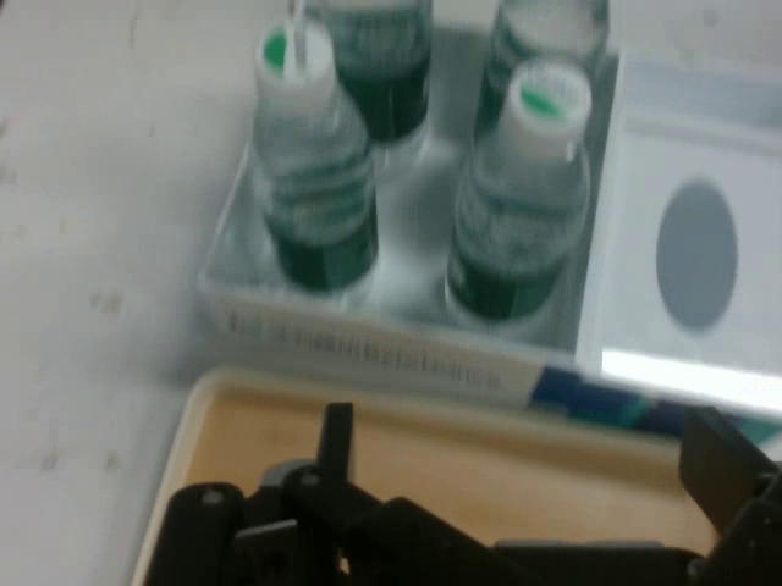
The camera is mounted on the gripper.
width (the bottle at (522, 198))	0.06 meters
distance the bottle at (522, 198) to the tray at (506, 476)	0.17 meters
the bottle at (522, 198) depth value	0.31 meters
